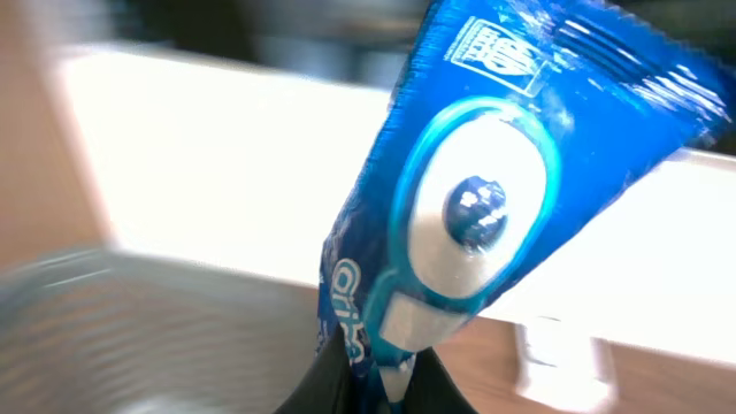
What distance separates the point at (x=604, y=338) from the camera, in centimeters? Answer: approx. 71.9 centimeters
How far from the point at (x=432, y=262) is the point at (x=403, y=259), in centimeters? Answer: approx. 0.6 centimeters
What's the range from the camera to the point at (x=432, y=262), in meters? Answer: approx. 0.066 meters
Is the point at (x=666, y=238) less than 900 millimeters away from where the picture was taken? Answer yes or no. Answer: yes
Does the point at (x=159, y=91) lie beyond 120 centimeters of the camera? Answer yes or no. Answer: no
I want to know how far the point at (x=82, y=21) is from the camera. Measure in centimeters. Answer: approx. 48.5 centimeters
